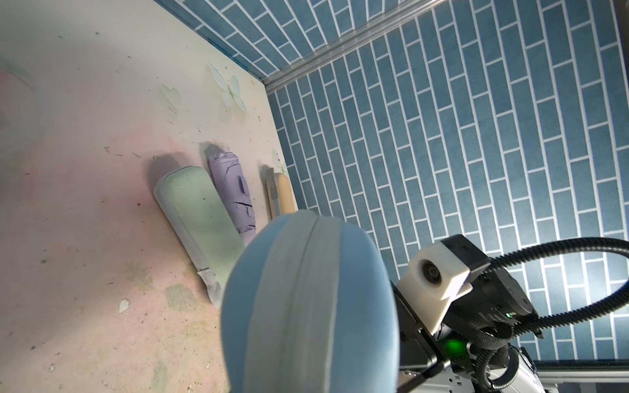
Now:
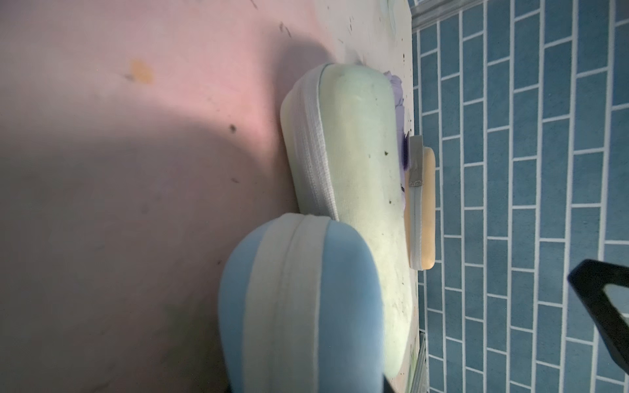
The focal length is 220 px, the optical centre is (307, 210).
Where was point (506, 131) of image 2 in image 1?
[337, 149]
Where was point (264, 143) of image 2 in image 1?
[154, 203]
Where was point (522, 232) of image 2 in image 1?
[360, 208]
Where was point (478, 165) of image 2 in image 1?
[329, 172]
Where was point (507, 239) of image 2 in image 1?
[355, 214]
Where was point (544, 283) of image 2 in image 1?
[378, 235]
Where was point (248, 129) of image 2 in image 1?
[146, 200]
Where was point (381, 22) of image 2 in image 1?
[228, 112]
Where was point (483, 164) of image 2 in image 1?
[331, 171]
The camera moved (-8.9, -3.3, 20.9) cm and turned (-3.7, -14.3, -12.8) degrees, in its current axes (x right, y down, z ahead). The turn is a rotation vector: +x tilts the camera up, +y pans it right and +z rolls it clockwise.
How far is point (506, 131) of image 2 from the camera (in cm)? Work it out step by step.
Match in image 1: (337, 149)
Lens distortion: small
Without the rotation = (337, 149) rotated by (3.7, 14.3, 12.8) degrees = (413, 144)
Disparity in x = 413 - 506 = -93 px
Pixels from centre = 413 - 307 = 106 px
Depth = (focal length * move right - pixels from centre * move ahead) / disparity = (220 * (-8.9) - 106 * 20.9) / (-93) = (-1958 - 2215.4) / (-93) = -4173.4 / (-93) = 44.9 cm
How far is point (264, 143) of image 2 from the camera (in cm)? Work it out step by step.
Match in image 1: (154, 203)
Lens distortion: small
Without the rotation = (154, 203) rotated by (3.7, 14.3, 12.8) degrees = (229, 166)
Disparity in x = 229 - 264 = -35 px
Pixels from centre = 229 - 307 = -78 px
Depth = (focal length * move right - pixels from centre * move ahead) / disparity = (220 * (-8.9) - (-78) * 20.9) / (-35) = (-1958 - (-1630.2)) / (-35) = -327.8 / (-35) = 9.4 cm
